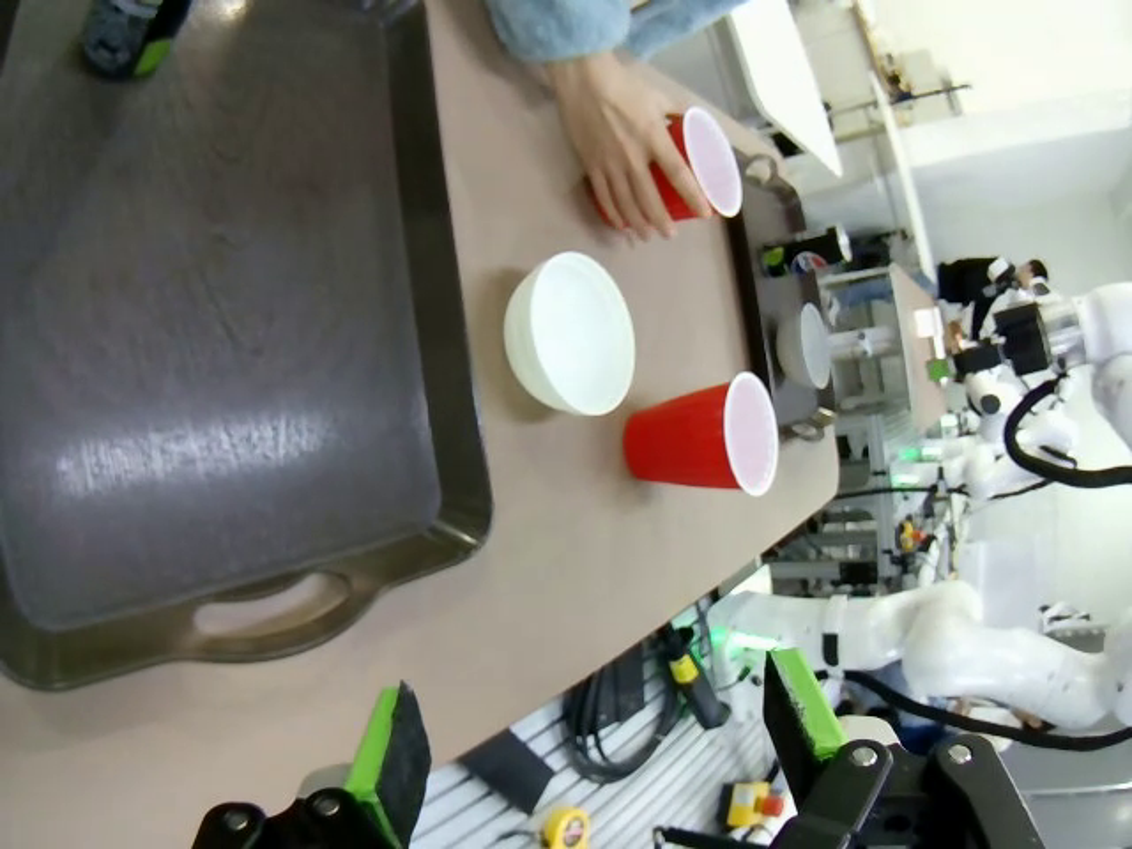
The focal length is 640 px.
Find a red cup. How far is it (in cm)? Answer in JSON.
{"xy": [710, 437], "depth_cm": 46.1}
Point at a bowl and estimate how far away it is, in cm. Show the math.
Position in the image: (568, 326)
Opposite edges: (569, 253), (569, 413)
Size in pixels = 413 − 253 = 160 px
True size ≈ 10.7 cm
Depth = focal length × true size ÷ size in pixels = 640 × 10.7 ÷ 160 = 42.8 cm
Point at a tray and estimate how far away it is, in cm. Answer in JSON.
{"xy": [237, 402], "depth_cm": 29.2}
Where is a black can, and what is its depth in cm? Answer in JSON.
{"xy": [128, 34], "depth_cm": 20.8}
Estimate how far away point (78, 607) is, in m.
0.220
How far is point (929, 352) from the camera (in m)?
2.267
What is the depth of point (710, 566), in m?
0.639
